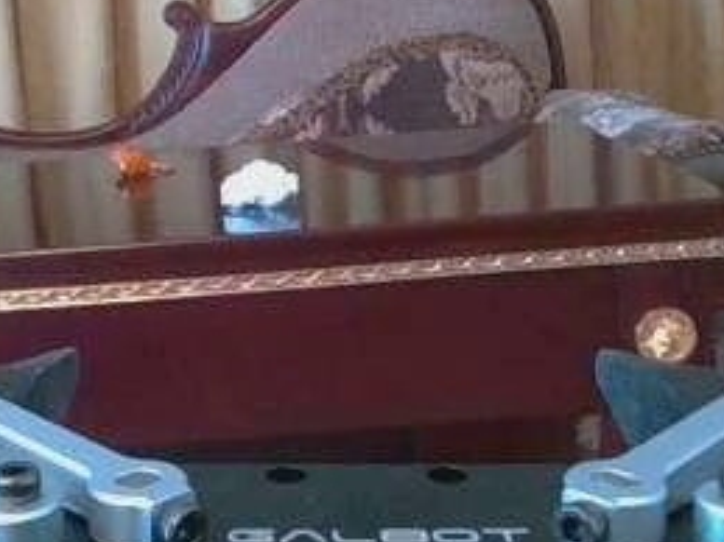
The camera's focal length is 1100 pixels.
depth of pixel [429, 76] 209 cm
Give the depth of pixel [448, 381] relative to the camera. 81 cm
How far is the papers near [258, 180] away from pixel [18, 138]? 162 cm
